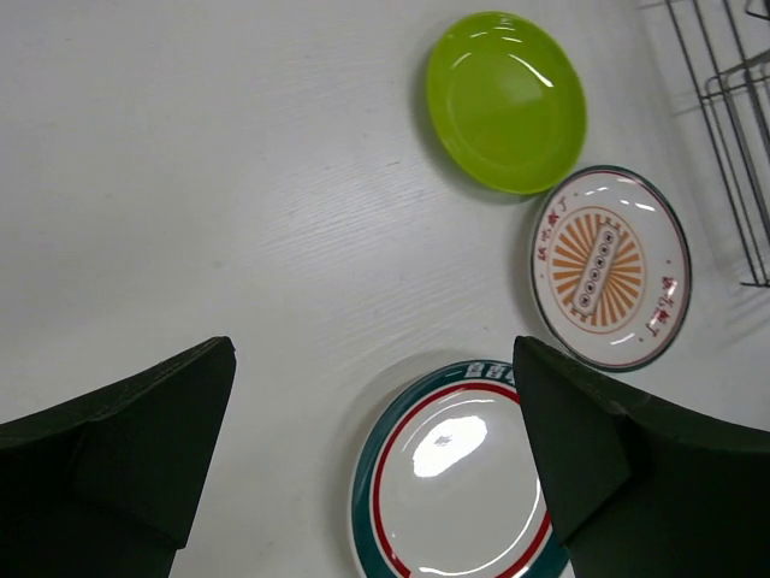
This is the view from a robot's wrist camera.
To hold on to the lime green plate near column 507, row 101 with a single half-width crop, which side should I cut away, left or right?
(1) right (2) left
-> (2)
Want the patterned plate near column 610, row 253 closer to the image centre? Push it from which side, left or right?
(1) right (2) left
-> (1)
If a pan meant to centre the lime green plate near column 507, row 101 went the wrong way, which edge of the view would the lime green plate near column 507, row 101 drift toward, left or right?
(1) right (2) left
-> (1)
